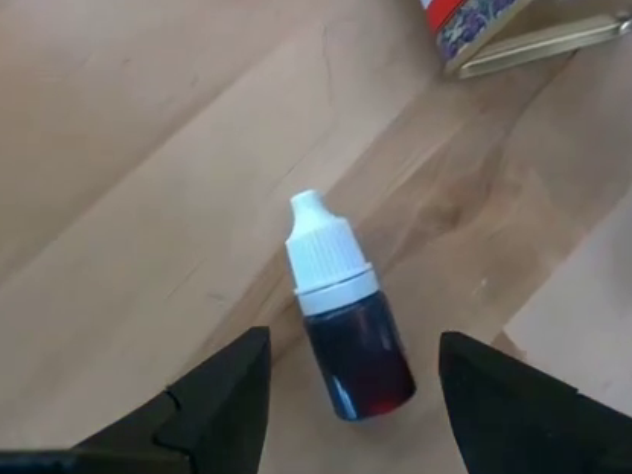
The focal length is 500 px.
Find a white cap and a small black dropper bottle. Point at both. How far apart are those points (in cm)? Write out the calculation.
White cap: at (335, 282), depth ~ 10.1 cm
Small black dropper bottle: at (349, 325), depth ~ 10.1 cm
Difference in the image plane ~ 0.9 cm
Depth difference = 10.1 - 10.1 = 0.0 cm
Distance = sqrt(difference in the image plane**2 + depth difference**2) = sqrt(0.9**2 + 0.0**2) = 0.9 cm
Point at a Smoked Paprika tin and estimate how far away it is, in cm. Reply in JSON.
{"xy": [501, 25], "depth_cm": 9.6}
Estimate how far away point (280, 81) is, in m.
0.117
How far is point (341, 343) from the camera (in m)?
0.101
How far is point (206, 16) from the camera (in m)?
0.114
